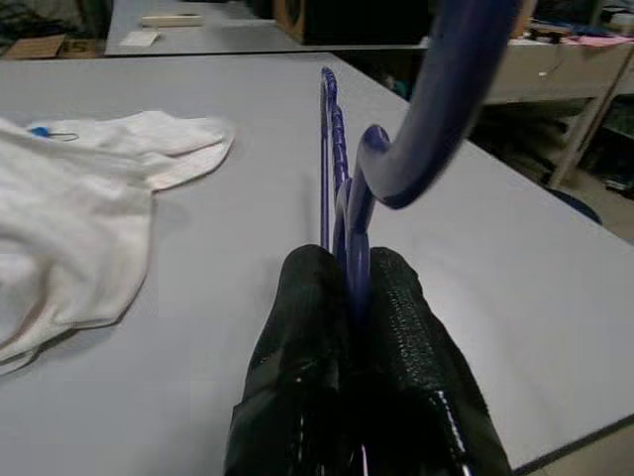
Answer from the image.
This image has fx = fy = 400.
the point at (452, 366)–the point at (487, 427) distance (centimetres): 0.9
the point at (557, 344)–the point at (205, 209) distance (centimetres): 26.1
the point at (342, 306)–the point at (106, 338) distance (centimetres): 19.0
